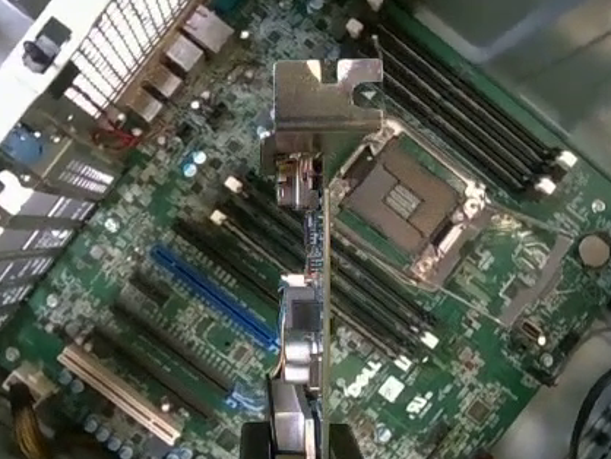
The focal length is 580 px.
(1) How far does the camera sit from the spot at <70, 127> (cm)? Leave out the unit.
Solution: 25.8
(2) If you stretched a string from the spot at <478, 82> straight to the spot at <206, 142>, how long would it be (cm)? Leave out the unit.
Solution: 16.9
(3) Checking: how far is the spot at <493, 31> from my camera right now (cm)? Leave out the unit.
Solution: 32.8
